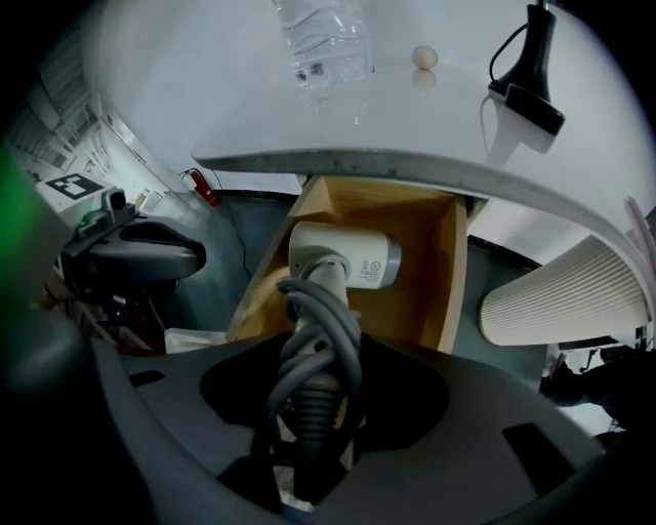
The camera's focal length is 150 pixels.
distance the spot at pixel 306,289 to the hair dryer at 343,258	57mm
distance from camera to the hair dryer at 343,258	146mm
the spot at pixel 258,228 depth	1179mm
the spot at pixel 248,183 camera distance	1154mm
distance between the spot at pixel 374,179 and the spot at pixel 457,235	133mm
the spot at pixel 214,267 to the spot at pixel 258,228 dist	505mm
